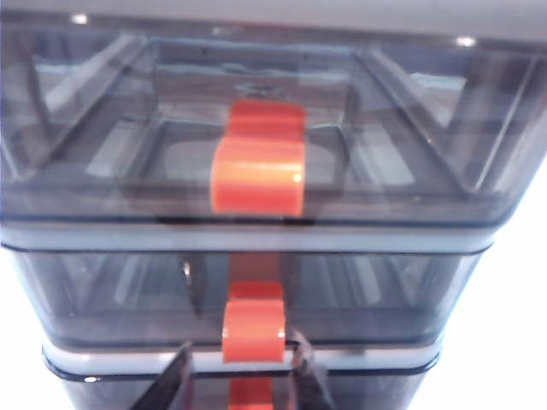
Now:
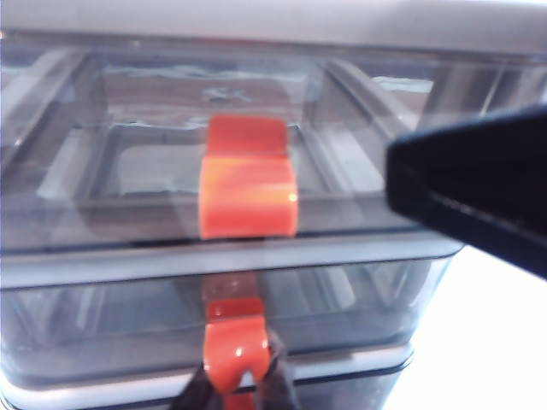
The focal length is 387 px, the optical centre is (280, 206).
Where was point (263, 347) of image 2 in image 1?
moved
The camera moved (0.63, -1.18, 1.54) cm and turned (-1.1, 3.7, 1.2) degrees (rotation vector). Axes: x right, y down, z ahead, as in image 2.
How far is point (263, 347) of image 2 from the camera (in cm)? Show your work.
In image 1: it moved, so can't triangulate
Depth ~ 9.2 cm
